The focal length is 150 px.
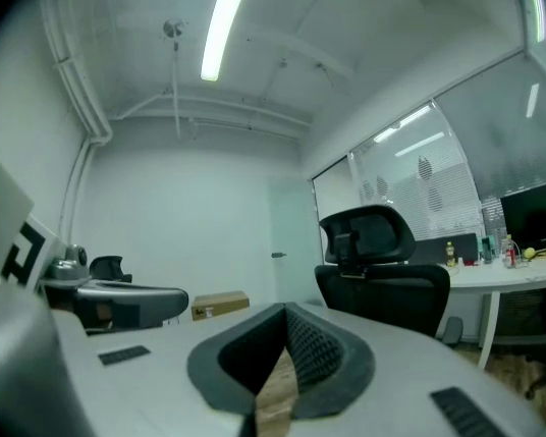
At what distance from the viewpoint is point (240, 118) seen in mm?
2526

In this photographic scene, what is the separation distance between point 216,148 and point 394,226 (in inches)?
110.52

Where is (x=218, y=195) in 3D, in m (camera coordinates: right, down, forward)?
(-0.853, -0.370, 2.345)

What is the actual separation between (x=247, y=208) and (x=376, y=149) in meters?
2.036

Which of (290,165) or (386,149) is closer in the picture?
(386,149)

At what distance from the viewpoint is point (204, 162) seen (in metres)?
2.372

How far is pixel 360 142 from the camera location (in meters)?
1.810

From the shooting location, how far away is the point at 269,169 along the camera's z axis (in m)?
2.757

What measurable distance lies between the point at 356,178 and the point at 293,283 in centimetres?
188.2

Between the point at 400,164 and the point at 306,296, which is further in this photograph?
the point at 306,296

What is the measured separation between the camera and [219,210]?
7.553 feet

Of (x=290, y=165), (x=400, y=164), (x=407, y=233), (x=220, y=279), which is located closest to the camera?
(x=407, y=233)

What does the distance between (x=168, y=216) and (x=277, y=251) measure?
1747 millimetres

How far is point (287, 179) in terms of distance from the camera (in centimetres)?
282.4

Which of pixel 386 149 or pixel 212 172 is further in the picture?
pixel 212 172

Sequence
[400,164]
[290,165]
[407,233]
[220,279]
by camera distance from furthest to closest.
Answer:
[290,165], [220,279], [400,164], [407,233]

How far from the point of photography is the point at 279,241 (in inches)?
97.87

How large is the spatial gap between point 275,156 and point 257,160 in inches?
15.68

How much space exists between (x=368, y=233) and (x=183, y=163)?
269.1cm

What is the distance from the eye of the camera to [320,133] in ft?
8.390

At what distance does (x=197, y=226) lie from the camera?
2.142 metres

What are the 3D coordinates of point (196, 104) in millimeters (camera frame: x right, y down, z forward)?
(-1309, -1932, 2150)

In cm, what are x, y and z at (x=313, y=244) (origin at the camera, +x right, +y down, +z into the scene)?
(71.5, 47.0, 264.5)
